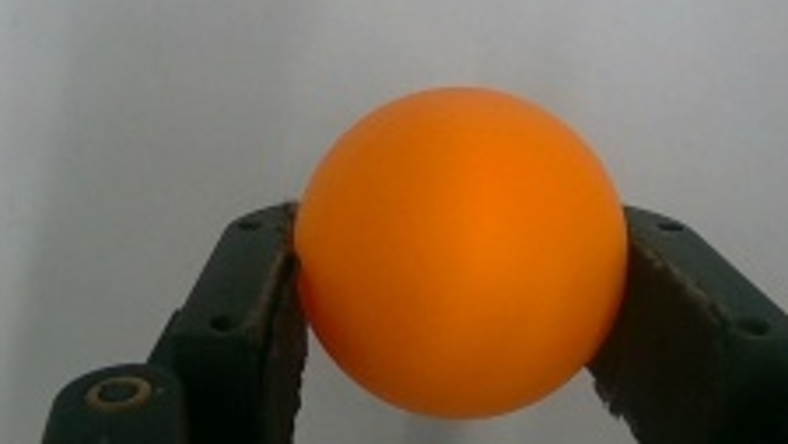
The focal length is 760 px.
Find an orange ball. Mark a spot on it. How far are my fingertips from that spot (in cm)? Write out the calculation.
Where the fingertips would meet: at (450, 267), depth ≈ 11.4 cm
Orange ball: at (460, 232), depth ≈ 7.2 cm
Forward = object depth − fingertip depth = 7.2 − 11.4 = -4.2 cm
Right of the fingertips ≈ -0.2 cm
Down from the fingertips ≈ -0.6 cm
Distance = √(forward² + right² + down²) = √((-4.2)² + (-0.2)² + (-0.6)²) = 4.2 cm
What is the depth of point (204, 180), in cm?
16.8
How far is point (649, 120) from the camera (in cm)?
15.3
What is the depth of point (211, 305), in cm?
7.5
